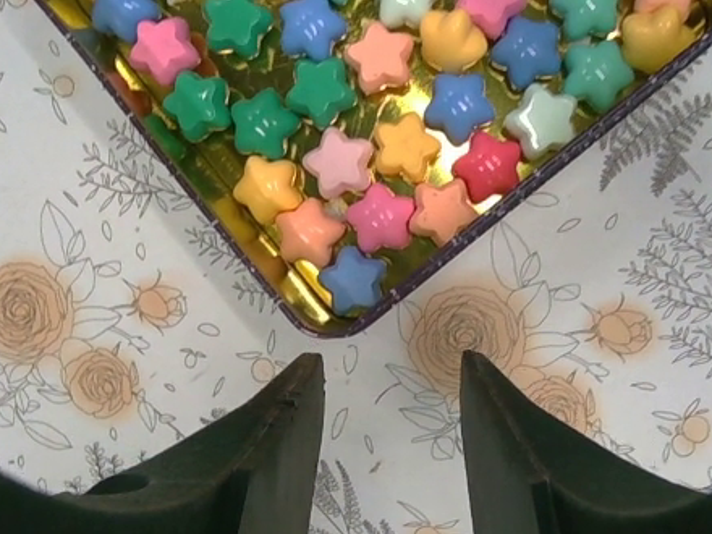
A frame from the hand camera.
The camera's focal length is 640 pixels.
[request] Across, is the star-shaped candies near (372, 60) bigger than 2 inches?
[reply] Nope.
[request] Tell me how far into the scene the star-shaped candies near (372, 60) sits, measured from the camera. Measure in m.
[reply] 0.21 metres.
